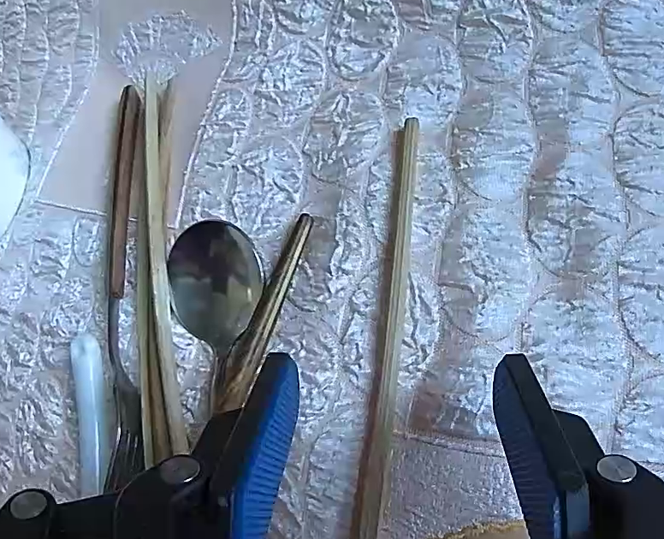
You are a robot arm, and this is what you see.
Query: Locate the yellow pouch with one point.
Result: can't see any yellow pouch
Query: Where in the image can you see a spoon?
Result: (214, 279)
Query: Quick one: depth of the surface at (510, 417)? Spell it out.
Result: four inches
Query: The surface at (370, 15) further away than the tablecloth at (640, 56)? Write 1 for yes and 0 for no.
Result: 1
Query: Locate a single chopstick with one point.
Result: (388, 356)
